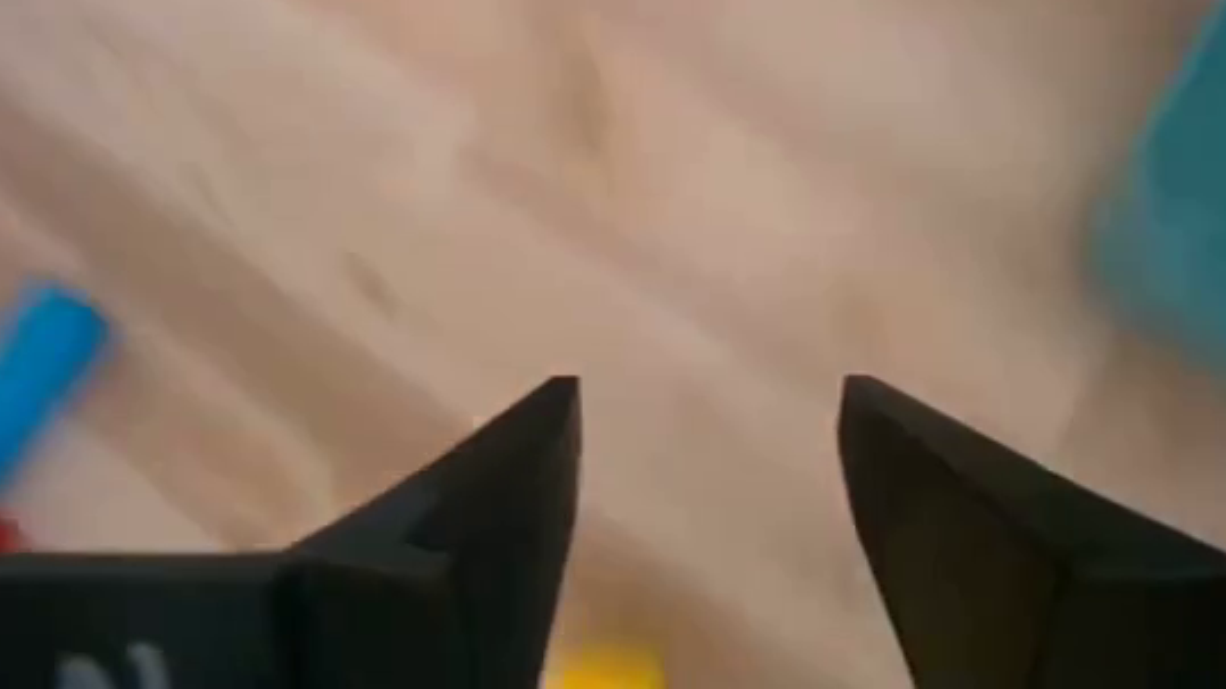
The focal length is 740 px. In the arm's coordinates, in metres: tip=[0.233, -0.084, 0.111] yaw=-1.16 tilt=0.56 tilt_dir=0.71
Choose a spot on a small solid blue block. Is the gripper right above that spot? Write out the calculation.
Small solid blue block: pixel (53, 335)
Spot straight below the gripper: (755, 416)
Gap right in the picture: about -0.243 m
Gap up in the picture: about 0.027 m
Picture right, in the arm's axes = (cos(yaw), sin(yaw)) = (cos(-1.16), sin(-1.16)) = (0.399, -0.917)
Picture up, in the arm's axes = (-sin(yaw), cos(yaw)) = (0.917, 0.399)
Move = gap right * picture right + gap up * picture up = -0.243 * (0.399, -0.917) + 0.027 * (0.917, 0.399) = (-0.072, 0.234) m
New position = tip + move = (0.233, -0.084) + (-0.072, 0.234) = (0.161, 0.150) m
Length of the move = sqrt((-0.072)^2 + 0.234^2) = 0.245 m
Lined up (within 0.02 m)? 0.245 >= 0.02, so no
